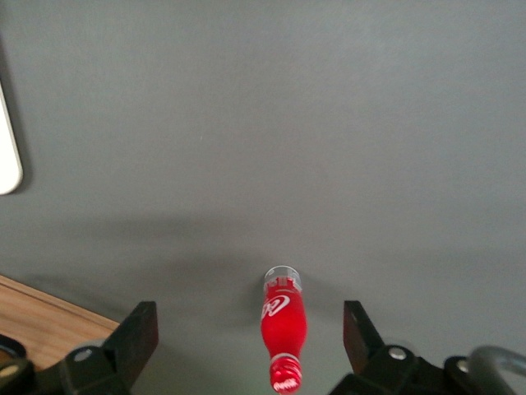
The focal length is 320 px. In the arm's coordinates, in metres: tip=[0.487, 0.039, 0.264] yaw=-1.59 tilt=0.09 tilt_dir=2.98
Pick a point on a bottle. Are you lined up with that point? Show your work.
Bottle: pixel (283, 333)
Where the gripper would land: (262, 193)
Error right in the picture: about 0.021 m
Error up in the picture: about -0.118 m
Picture right, in the arm's axes = (cos(yaw), sin(yaw)) = (cos(-1.59), sin(-1.59)) = (-0.019, -1.000)
Picture up, in the arm's axes = (-sin(yaw), cos(yaw)) = (1.000, -0.019)
Move = error right * picture right + error up * picture up = 0.021 * (-0.019, -1.000) + (-0.118) * (1.000, -0.019) = (-0.118, -0.019) m
New position = tip + move = (0.487, 0.039) + (-0.118, -0.019) = (0.369, 0.020) m
Distance to move = sqrt((-0.118)^2 + (-0.019)^2) = 0.120 m
Lined up (within 0.02 m)? 0.120 >= 0.02, so no
